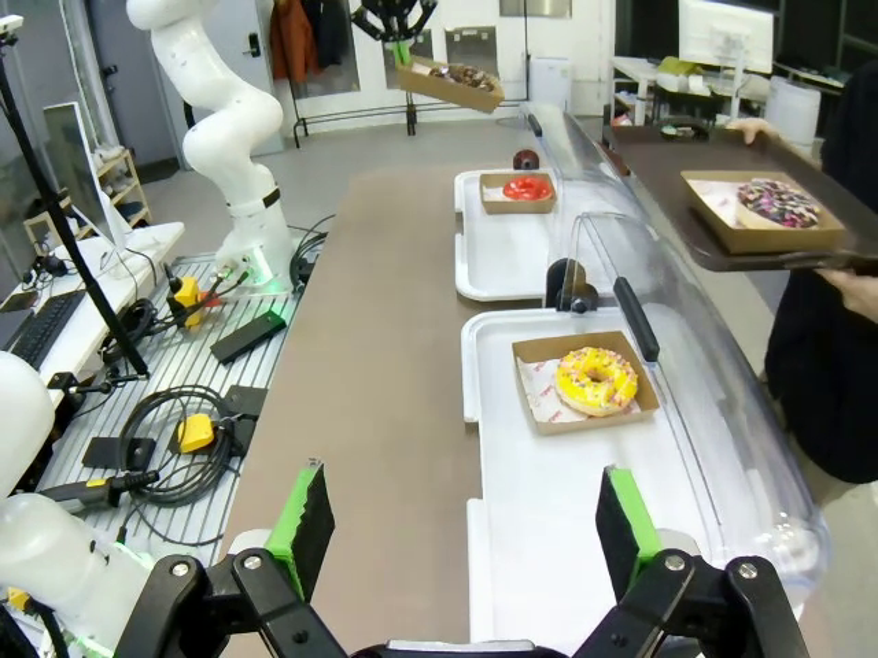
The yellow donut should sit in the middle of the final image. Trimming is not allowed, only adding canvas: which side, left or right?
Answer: Right.
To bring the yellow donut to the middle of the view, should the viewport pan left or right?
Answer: Right.
